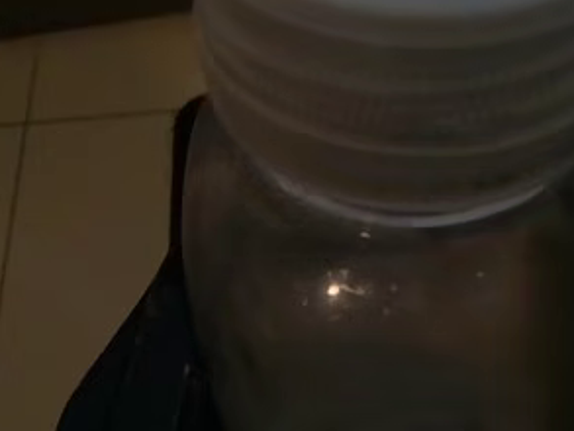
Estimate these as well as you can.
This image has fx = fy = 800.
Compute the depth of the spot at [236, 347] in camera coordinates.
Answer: roughly 7.2 centimetres
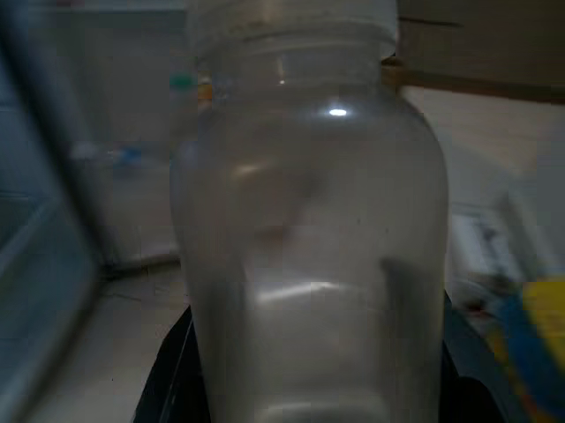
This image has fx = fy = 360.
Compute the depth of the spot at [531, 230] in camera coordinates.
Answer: roughly 100.8 centimetres
